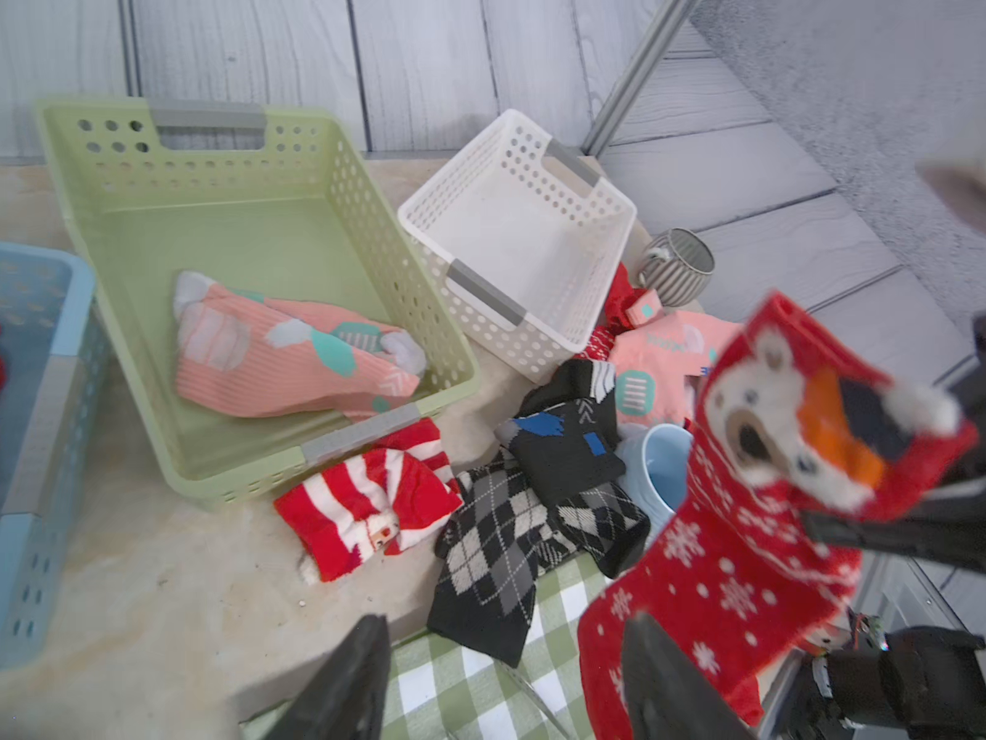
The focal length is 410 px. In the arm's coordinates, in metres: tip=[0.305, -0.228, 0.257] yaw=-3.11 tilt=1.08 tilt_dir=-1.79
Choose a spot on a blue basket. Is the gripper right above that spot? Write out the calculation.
Blue basket: at (31, 494)
Spot straight below the gripper: (350, 653)
Gap right in the picture ≈ -0.163 m
Gap up in the picture ≈ 0.056 m
Picture right, in the arm's axes = (cos(yaw), sin(yaw)) = (cos(-3.11), sin(-3.11)) = (-1.000, -0.032)
Picture up, in the arm's axes = (-sin(yaw), cos(yaw)) = (0.032, -1.000)
Move = gap right × picture right + gap up × picture up = -0.163 × (-1.000, -0.032) + 0.056 × (0.032, -1.000) = (0.165, -0.051) m
Target = tip + move = (0.305, -0.228) + (0.165, -0.051) = (0.470, -0.279) m
Distance to move = √(0.165² + (-0.051)²) = 0.173 m
Lined up (within 0.02 m)? 0.173 ≥ 0.02, so no
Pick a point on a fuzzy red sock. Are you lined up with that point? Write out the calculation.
Fuzzy red sock: at (811, 435)
Spot straight below the gripper: (350, 653)
Gap right in the picture ≈ 0.087 m
Gap up in the picture ≈ 0.047 m
Picture right, in the arm's axes = (cos(yaw), sin(yaw)) = (cos(-3.11), sin(-3.11)) = (-1.000, -0.032)
Picture up, in the arm's axes = (-sin(yaw), cos(yaw)) = (0.032, -1.000)
Move = gap right × picture right + gap up × picture up = 0.087 × (-1.000, -0.032) + 0.047 × (0.032, -1.000) = (-0.085, -0.050) m
Target = tip + move = (0.305, -0.228) + (-0.085, -0.050) = (0.220, -0.278) m
Distance to move = √((-0.085)² + (-0.050)²) = 0.099 m
Lined up (within 0.02 m)? 0.099 ≥ 0.02, so no
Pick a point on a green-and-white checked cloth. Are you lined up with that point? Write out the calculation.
Green-and-white checked cloth: at (458, 695)
Spot straight below the gripper: (350, 653)
Gap right in the picture ≈ 0.075 m
Gap up in the picture ≈ -0.023 m
Picture right, in the arm's axes = (cos(yaw), sin(yaw)) = (cos(-3.11), sin(-3.11)) = (-1.000, -0.032)
Picture up, in the arm's axes = (-sin(yaw), cos(yaw)) = (0.032, -1.000)
Move = gap right × picture right + gap up × picture up = 0.075 × (-1.000, -0.032) + (-0.023) × (0.032, -1.000) = (-0.076, 0.021) m
Target = tip + move = (0.305, -0.228) + (-0.076, 0.021) = (0.229, -0.207) m
Distance to move = √((-0.076)² + 0.021²) = 0.079 m
Lined up (within 0.02 m)? 0.079 ≥ 0.02, so no
